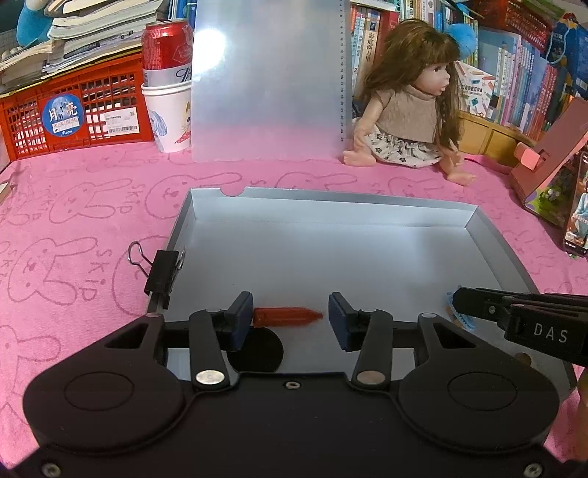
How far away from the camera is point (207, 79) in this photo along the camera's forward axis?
0.984 feet

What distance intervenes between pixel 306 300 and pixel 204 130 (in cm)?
25.2

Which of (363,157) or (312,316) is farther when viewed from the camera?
(363,157)

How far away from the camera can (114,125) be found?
0.345 m

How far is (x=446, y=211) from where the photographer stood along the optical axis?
0.258m

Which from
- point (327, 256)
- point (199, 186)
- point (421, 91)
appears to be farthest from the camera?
point (421, 91)

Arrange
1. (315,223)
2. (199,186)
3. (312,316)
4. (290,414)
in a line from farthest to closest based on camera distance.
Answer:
(199,186), (315,223), (312,316), (290,414)

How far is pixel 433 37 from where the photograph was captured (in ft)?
0.858

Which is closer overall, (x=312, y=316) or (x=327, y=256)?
(x=312, y=316)

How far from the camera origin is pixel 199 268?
0.640 feet

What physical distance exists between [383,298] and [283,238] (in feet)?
0.308

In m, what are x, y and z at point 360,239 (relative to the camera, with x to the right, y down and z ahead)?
(0.060, 0.007, 0.237)

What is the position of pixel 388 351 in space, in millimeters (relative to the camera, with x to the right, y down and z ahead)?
(28, 35, 71)

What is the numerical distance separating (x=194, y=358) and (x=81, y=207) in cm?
27.7

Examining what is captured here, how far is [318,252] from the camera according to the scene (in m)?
0.221

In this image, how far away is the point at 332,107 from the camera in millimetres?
357

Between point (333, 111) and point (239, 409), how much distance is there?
1.241 feet

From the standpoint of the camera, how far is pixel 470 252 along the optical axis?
24.4 cm

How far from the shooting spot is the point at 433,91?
314 mm

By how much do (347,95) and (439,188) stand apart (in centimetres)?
18.7

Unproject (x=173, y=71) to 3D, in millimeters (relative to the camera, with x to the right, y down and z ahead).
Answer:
(-143, -193, 267)

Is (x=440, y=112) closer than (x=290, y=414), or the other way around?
(x=290, y=414)

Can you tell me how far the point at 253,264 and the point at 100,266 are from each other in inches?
5.21
